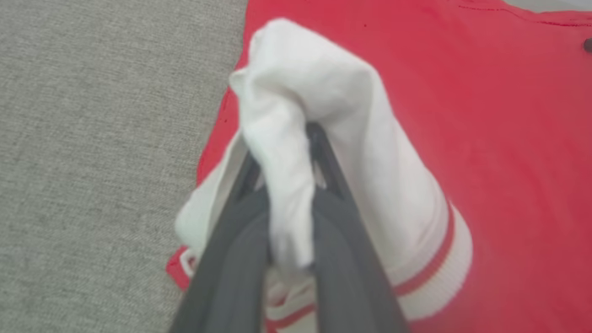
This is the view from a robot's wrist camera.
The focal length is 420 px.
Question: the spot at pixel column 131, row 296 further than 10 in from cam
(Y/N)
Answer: N

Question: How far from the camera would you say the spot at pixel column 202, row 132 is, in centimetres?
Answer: The depth is 19.8 cm.

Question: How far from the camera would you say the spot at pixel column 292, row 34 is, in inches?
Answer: It's about 3.1 in away.

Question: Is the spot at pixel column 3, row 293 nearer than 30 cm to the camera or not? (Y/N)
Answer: Y

